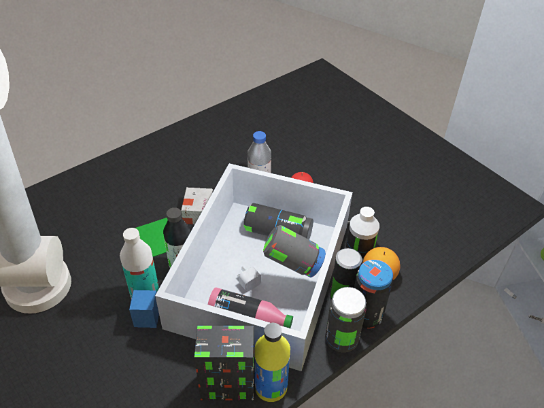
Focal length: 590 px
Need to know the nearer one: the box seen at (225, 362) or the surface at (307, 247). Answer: box seen at (225, 362)
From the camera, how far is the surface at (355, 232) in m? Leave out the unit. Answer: 1.3
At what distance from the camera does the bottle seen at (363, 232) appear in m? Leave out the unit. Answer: 1.3
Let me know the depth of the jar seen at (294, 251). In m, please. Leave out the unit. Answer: 1.2
